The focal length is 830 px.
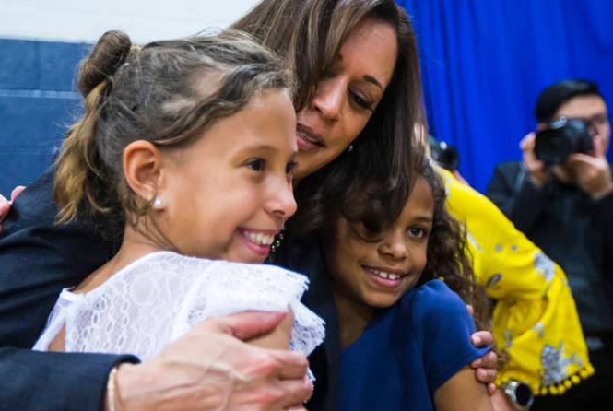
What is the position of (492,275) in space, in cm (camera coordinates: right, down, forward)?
(44, 17, 199)

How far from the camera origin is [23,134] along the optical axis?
266 cm

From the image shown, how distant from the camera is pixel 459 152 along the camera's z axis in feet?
9.86

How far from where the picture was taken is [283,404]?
71 centimetres

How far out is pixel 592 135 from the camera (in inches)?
97.3

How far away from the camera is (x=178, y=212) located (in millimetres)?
820

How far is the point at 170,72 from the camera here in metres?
0.86

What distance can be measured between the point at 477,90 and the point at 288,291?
90.3 inches

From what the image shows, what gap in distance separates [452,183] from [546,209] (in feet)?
2.65

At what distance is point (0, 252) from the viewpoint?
89cm

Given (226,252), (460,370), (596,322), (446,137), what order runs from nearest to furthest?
(226,252) < (460,370) < (596,322) < (446,137)

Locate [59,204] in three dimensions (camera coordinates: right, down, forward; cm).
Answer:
(-28, 0, 93)

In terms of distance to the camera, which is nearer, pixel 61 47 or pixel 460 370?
pixel 460 370

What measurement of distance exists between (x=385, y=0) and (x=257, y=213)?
52cm

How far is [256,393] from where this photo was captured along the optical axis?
69cm

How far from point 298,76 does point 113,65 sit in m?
0.29

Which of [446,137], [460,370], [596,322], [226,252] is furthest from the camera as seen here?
[446,137]

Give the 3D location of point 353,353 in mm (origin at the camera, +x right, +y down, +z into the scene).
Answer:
(67, 211, 1182)

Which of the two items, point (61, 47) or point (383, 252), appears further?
point (61, 47)

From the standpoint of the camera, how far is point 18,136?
2650mm

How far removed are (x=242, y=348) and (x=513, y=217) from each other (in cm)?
206

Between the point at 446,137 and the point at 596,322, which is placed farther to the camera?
the point at 446,137

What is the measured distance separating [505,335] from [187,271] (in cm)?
152
